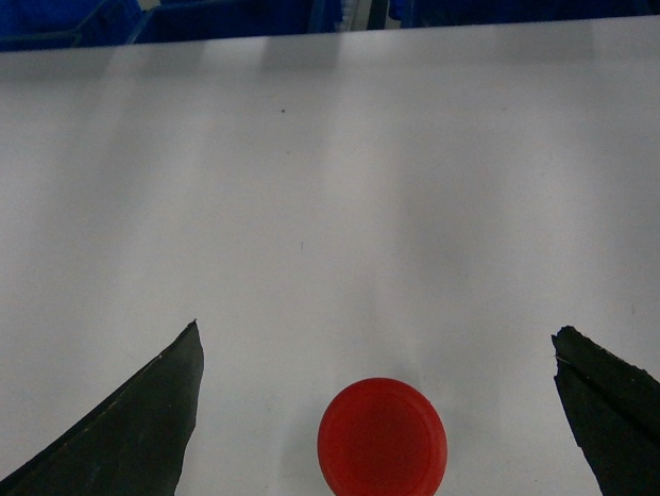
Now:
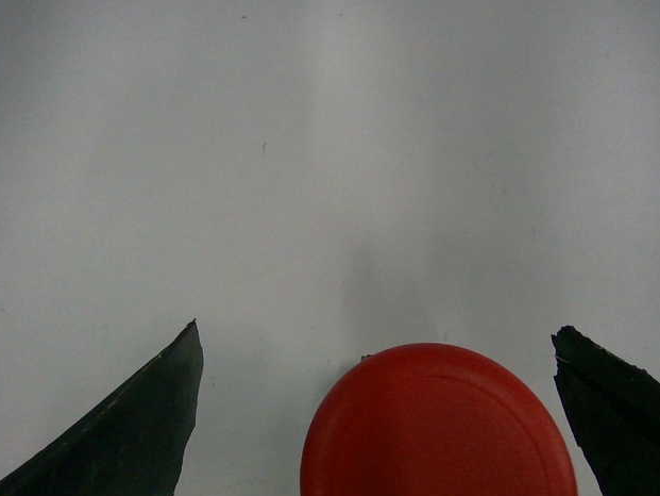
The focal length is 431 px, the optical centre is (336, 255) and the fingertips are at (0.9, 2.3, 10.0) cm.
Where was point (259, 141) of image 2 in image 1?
[298, 241]
